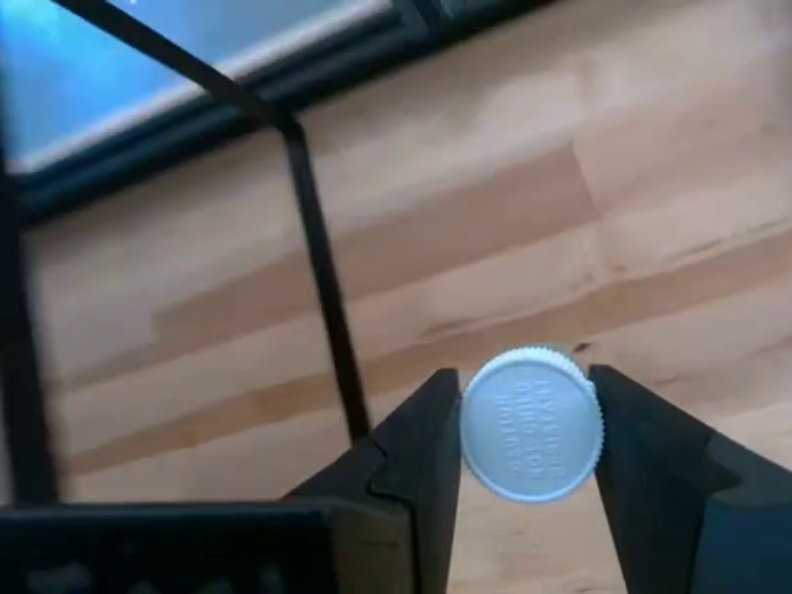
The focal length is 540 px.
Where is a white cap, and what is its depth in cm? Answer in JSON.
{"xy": [530, 414], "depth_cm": 9.3}
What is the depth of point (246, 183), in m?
0.275
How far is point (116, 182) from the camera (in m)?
0.288
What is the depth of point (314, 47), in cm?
25.6
